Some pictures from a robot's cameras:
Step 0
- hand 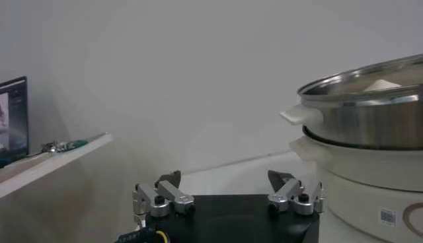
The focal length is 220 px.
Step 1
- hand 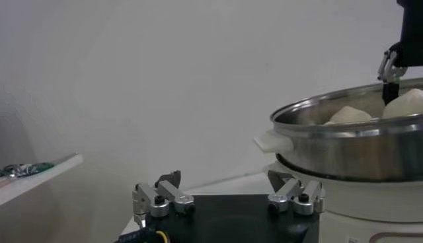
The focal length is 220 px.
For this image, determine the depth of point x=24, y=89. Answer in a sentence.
Point x=24, y=89 has a depth from the camera of 71.9 cm.
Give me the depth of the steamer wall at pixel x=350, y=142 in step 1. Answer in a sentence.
The depth at the steamer wall at pixel x=350, y=142 in step 1 is 25.1 cm.
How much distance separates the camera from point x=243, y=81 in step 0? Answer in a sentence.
The z-distance from the camera to point x=243, y=81 in step 0 is 67.5 cm.
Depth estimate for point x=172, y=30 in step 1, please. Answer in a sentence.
The estimated depth of point x=172, y=30 in step 1 from the camera is 65.3 cm.
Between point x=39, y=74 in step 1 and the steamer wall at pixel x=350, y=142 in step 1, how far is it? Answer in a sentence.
The 3D distance between the steamer wall at pixel x=350, y=142 in step 1 and point x=39, y=74 in step 1 comes to 87.7 cm.
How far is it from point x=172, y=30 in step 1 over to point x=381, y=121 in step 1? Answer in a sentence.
The 3D distance between point x=172, y=30 in step 1 and point x=381, y=121 in step 1 comes to 58.9 cm.
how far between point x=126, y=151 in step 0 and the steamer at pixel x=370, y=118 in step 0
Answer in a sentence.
The distance from point x=126, y=151 in step 0 to the steamer at pixel x=370, y=118 in step 0 is 74.3 cm.
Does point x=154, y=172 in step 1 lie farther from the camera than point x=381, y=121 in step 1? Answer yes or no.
Yes
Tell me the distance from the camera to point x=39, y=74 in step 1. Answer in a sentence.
The camera is separated from point x=39, y=74 in step 1 by 70.7 cm.
